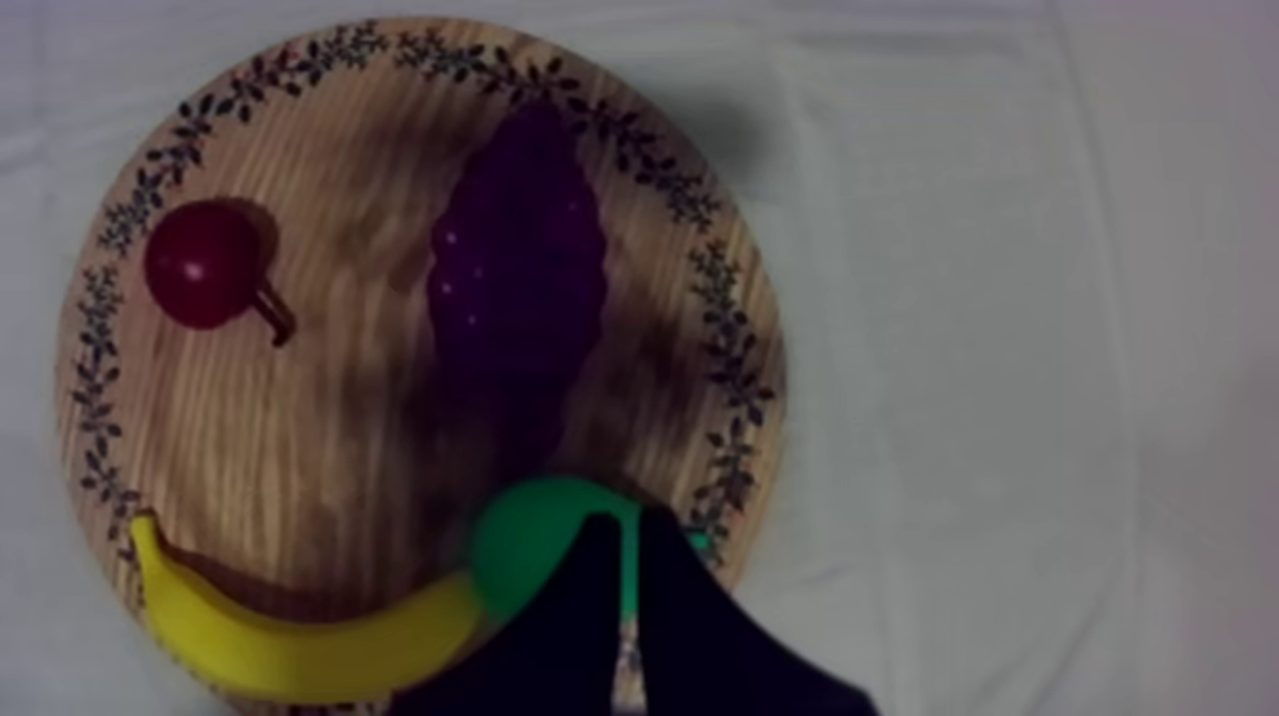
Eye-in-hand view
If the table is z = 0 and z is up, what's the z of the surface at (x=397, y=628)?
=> Approximately 1.2 in.
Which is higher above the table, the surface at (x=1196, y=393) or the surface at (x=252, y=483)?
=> The surface at (x=1196, y=393).
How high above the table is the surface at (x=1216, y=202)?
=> Approximately 2.5 in.
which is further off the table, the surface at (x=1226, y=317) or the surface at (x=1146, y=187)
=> The surface at (x=1226, y=317).
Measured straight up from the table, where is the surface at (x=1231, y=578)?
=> Approximately 2.3 in.
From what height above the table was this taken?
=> Approximately 11.4 in.
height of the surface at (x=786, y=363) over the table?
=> Approximately 0.0 in.
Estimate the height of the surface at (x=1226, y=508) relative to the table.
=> Approximately 2.1 in.
